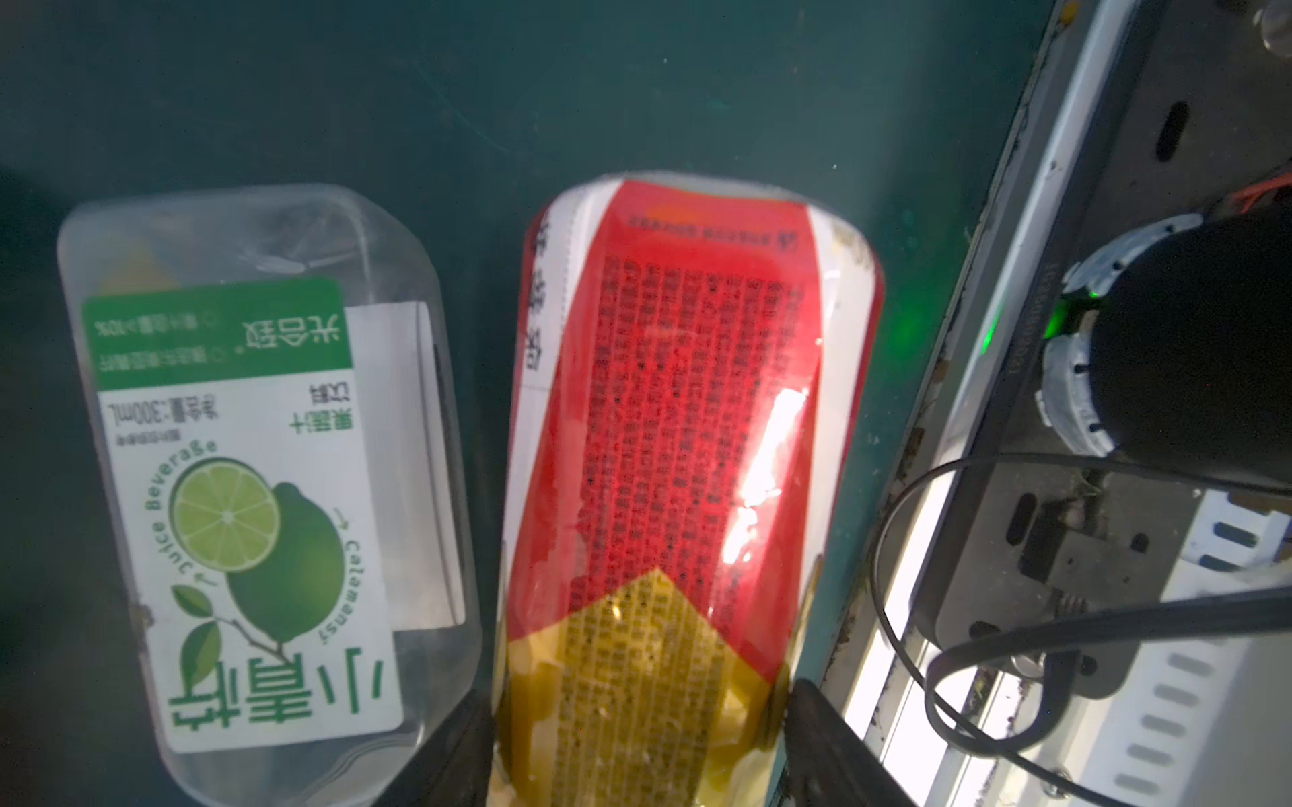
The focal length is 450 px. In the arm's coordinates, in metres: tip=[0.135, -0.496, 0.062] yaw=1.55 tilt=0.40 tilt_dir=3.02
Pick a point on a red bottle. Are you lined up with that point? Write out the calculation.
Red bottle: pixel (685, 454)
Spot straight below the gripper: (631, 706)
Offset right in the image ≈ 0.007 m
Offset up in the image ≈ 0.051 m
Image right, in the arm's axes = (cos(yaw), sin(yaw)) = (cos(1.55), sin(1.55)) = (0.021, 1.000)
Image up, in the arm's axes = (-sin(yaw), cos(yaw)) = (-1.000, 0.021)
Move = offset right · image right + offset up · image up = 0.007 · (0.021, 1.000) + 0.051 · (-1.000, 0.021) = (-0.051, 0.008) m
Goal = tip + move = (0.135, -0.496) + (-0.051, 0.008) = (0.084, -0.488) m
Length of the move = √((-0.051)² + 0.008²) = 0.052 m
Lined up (within 0.02 m)? 0.052 ≥ 0.02, so no
